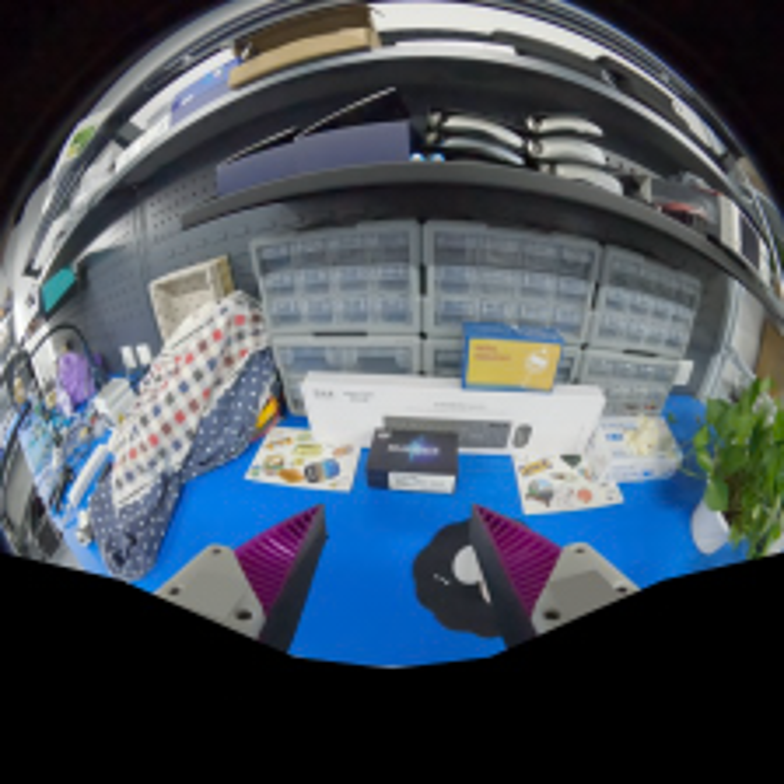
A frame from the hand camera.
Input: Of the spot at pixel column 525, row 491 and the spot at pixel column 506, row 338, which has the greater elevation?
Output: the spot at pixel column 506, row 338
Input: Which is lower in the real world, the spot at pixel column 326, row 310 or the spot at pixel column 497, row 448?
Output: the spot at pixel column 497, row 448
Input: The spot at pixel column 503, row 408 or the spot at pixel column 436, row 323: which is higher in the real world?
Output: the spot at pixel column 436, row 323
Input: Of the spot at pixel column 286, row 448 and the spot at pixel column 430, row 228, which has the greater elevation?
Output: the spot at pixel column 430, row 228
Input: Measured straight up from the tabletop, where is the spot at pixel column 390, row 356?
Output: 6.5 in
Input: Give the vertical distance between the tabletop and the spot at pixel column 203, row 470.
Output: 0.6 in
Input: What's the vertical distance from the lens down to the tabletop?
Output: 16.4 in
